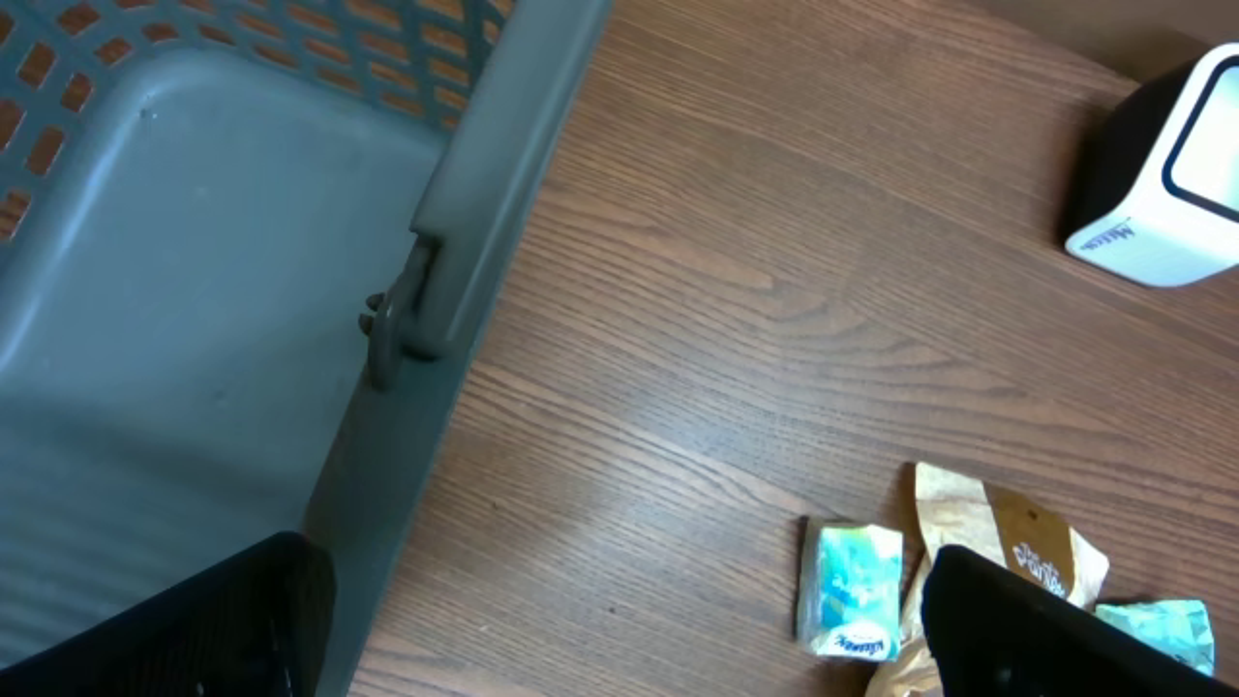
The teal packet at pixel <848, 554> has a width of 0.055 metres.
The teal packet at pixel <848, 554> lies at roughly 0.354 metres from the camera.
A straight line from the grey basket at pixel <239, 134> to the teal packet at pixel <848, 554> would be 0.416 metres long.
